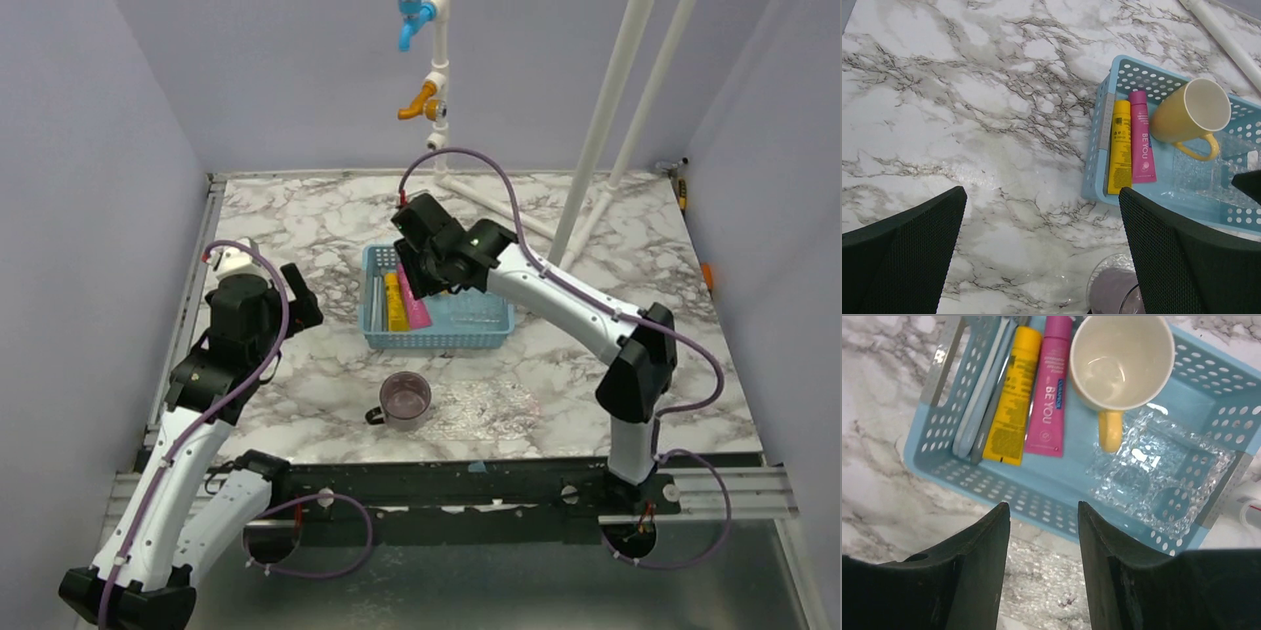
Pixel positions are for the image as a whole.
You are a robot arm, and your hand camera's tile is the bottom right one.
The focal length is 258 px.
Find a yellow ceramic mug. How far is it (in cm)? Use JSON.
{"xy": [1123, 362], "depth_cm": 27.0}
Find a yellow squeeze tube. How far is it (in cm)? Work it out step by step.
Pixel: (1010, 402)
Edges: (1001, 461), (1033, 330)
Size in pixels = sqrt((1033 - 1001)^2 + (461 - 330)^2) = 135 px
Physical size ≈ 14.8 cm
Depth = focal length * physical size / size in pixels = 258 * 14.8 / 135 = 28.3 cm
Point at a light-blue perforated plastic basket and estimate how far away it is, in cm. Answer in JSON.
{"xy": [940, 427], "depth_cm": 26.0}
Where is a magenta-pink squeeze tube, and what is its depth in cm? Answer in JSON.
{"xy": [1050, 394], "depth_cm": 27.8}
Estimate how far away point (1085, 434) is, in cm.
31.2
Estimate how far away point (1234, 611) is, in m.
0.029
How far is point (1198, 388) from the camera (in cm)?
29.3
